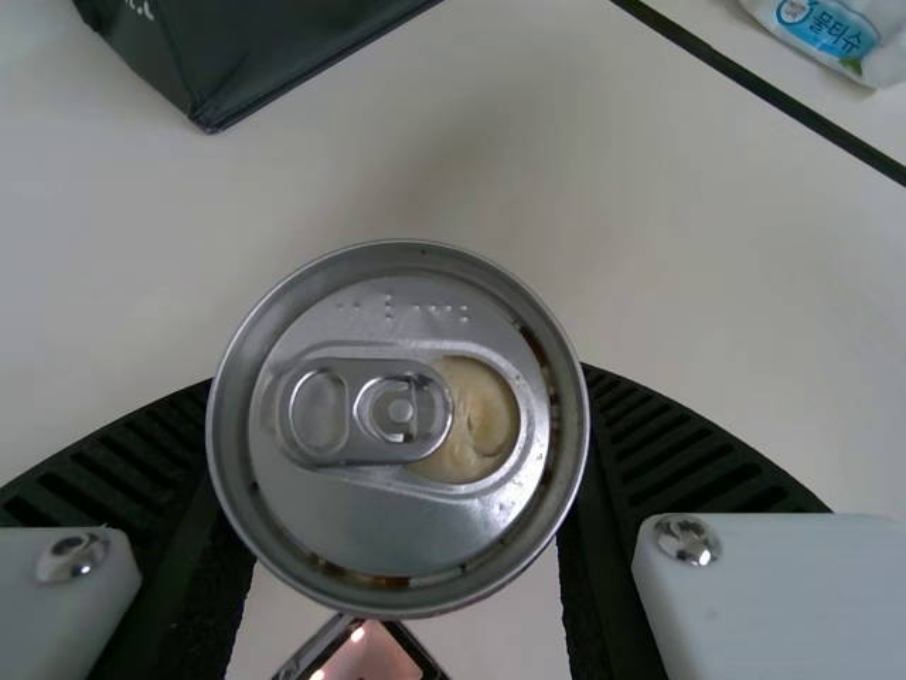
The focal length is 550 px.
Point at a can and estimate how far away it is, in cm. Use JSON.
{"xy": [398, 403], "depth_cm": 8.9}
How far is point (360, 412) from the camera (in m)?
0.089
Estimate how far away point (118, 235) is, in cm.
28.9
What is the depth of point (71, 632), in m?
0.060
